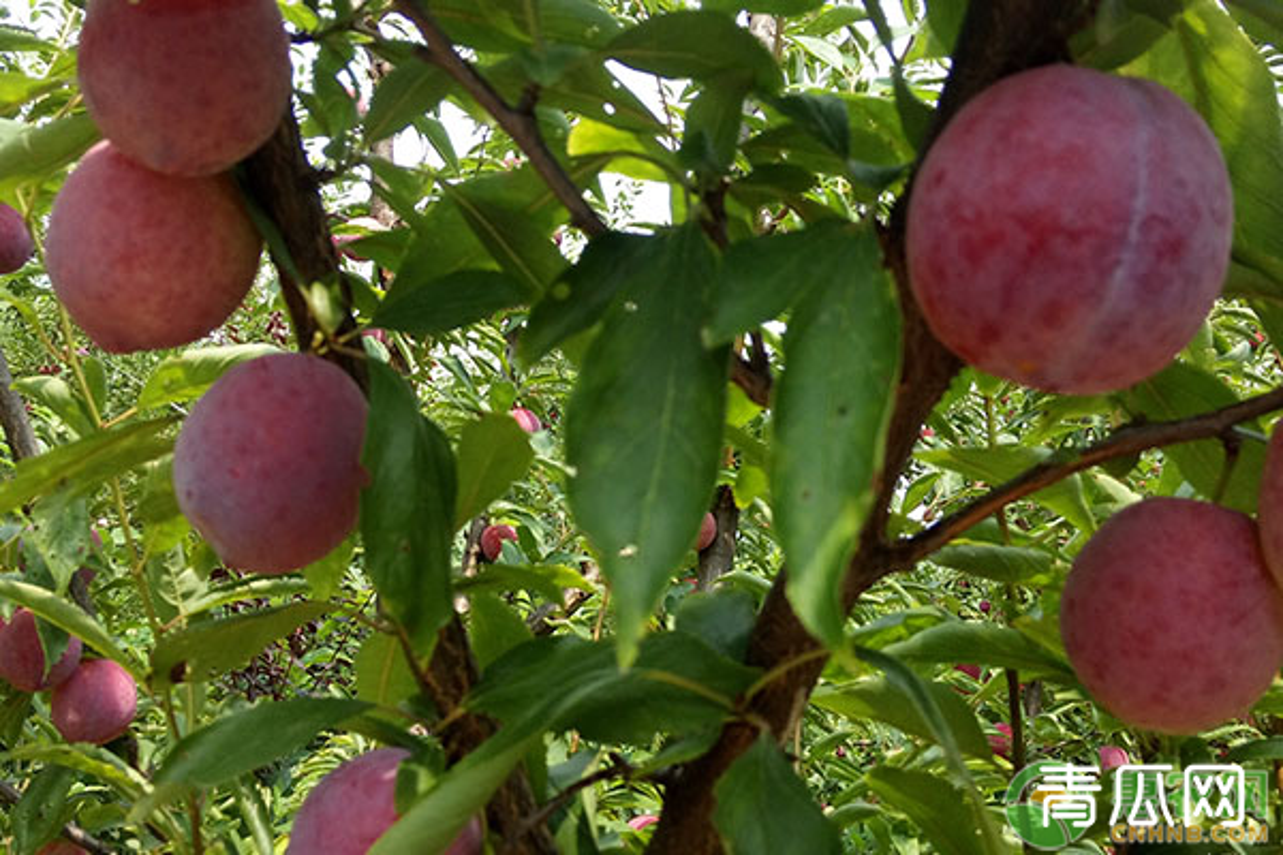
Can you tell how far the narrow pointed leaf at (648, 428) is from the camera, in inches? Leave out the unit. 12.3
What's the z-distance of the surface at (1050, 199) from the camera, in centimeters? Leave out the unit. 30.4
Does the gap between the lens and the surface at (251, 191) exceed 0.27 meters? Yes.
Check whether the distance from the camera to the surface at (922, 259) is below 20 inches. Yes.
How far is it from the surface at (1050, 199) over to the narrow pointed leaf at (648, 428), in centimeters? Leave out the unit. 7.9
